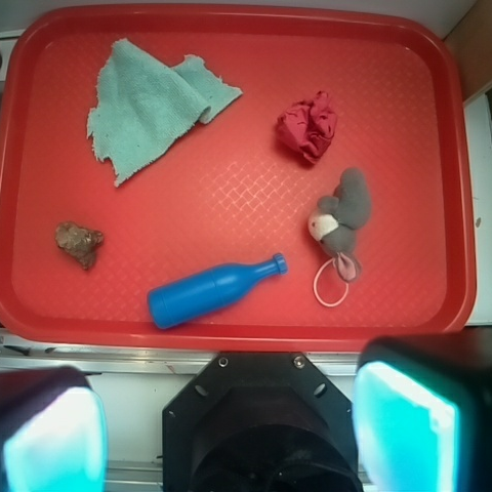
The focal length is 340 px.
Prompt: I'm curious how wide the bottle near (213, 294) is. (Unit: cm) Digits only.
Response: 3.0

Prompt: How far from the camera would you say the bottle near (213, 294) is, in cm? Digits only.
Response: 25.0

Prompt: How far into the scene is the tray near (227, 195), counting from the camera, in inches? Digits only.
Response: 11.2

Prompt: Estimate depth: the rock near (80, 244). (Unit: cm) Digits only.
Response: 25.3

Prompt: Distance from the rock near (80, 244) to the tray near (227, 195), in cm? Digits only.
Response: 12.2

